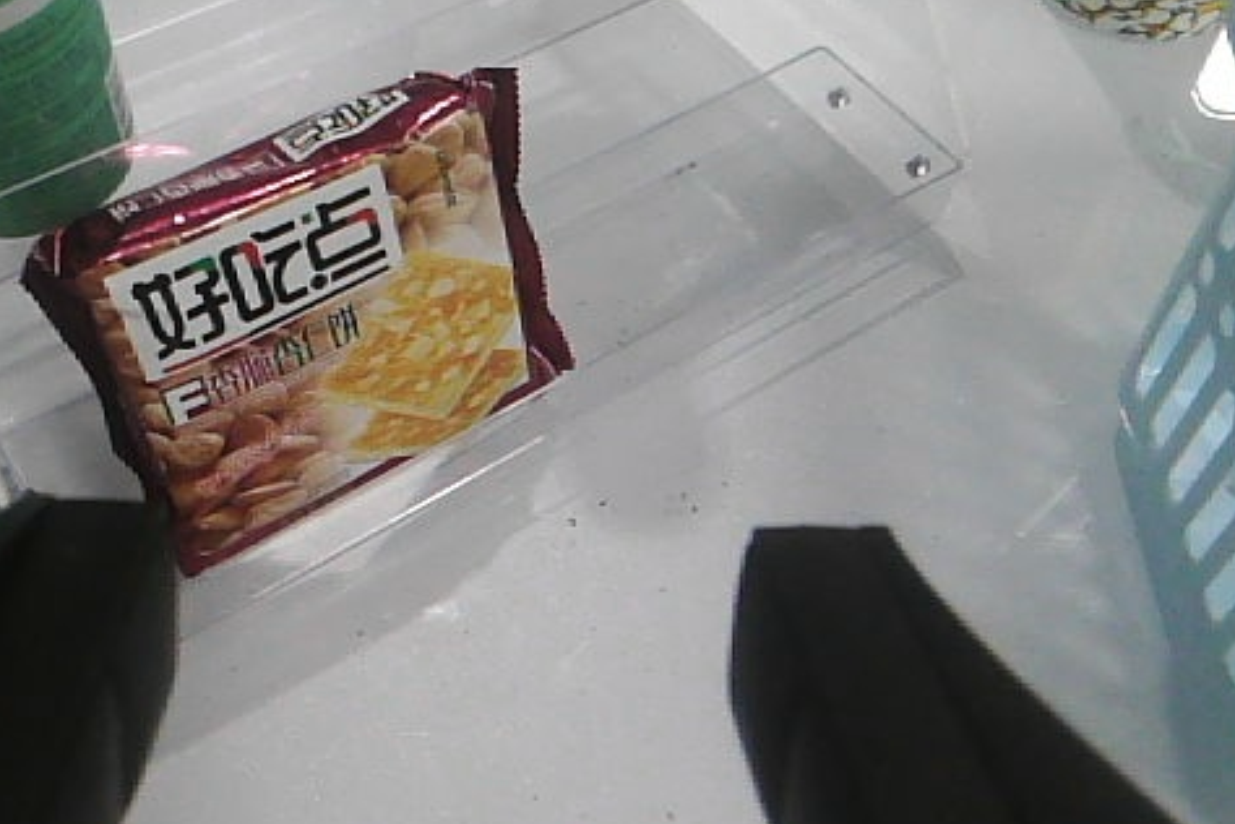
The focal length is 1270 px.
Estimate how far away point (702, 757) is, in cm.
37.4
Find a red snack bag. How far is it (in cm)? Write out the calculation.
Position in the image: (300, 311)
Edge pixels: (107, 411), (517, 194)
Apparent size = sqrt((517 - 107)**2 + (411 - 194)**2) = 464 px
Actual size ~ 13.3 cm
Depth = focal length * actual size / apparent size = 1270 * 13.3 / 464 = 36.4 cm
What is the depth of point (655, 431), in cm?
44.1
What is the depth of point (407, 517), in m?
0.421
